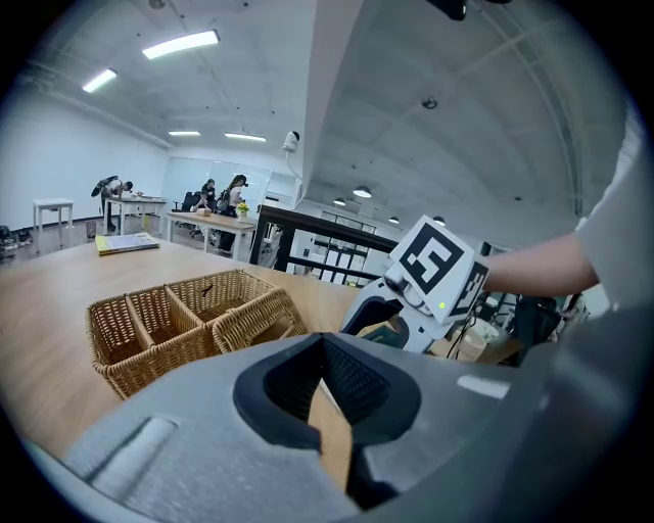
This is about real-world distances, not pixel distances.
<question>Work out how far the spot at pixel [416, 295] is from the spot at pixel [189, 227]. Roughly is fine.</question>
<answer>516 cm</answer>
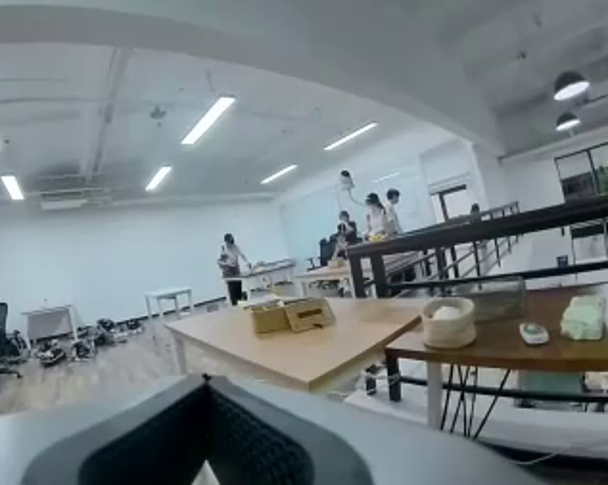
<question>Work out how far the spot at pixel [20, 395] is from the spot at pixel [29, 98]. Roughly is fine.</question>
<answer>341 cm</answer>
